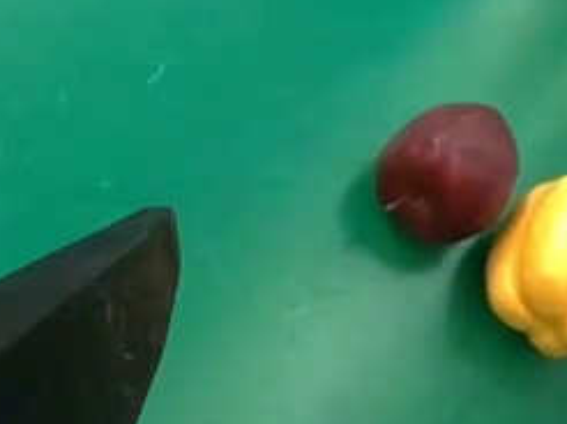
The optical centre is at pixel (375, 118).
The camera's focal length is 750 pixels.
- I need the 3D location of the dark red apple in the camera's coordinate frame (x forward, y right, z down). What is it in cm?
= [34.7, 3.6, 2.5]
